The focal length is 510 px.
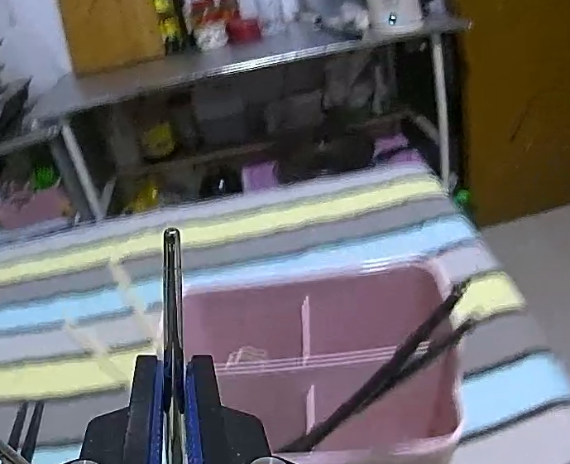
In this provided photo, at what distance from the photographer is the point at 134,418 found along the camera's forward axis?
0.088 meters

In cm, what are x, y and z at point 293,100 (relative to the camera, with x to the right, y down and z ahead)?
(3.6, -41.6, 159.9)

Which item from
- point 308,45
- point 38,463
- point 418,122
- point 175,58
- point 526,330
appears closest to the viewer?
point 38,463

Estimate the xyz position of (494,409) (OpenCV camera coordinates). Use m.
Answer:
(0.156, 0.123, 0.330)

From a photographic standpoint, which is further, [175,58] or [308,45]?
[175,58]

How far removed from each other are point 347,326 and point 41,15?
161.6 cm

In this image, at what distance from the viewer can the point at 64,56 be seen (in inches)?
60.10

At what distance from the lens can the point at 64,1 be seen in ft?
4.631

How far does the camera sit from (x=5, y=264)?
2.003 ft

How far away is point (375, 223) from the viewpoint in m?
0.562

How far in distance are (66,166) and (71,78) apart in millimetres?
415

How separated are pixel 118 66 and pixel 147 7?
8.40 inches

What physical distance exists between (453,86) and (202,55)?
77.6cm

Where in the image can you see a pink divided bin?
(371, 350)

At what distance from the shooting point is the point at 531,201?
1692 mm

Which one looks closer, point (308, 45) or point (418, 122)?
point (308, 45)

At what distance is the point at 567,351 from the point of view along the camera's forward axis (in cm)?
120.7

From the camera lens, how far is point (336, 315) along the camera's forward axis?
285 mm
